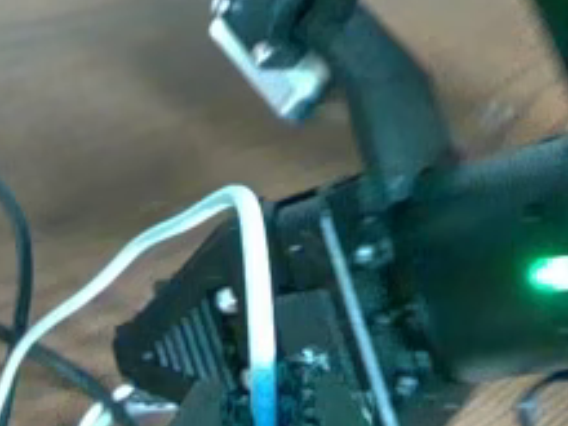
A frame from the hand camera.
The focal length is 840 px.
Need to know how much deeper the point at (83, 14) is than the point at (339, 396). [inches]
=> 15.8
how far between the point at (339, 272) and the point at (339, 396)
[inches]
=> 4.1
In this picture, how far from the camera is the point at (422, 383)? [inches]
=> 8.2
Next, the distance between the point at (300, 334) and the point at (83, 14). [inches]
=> 13.8
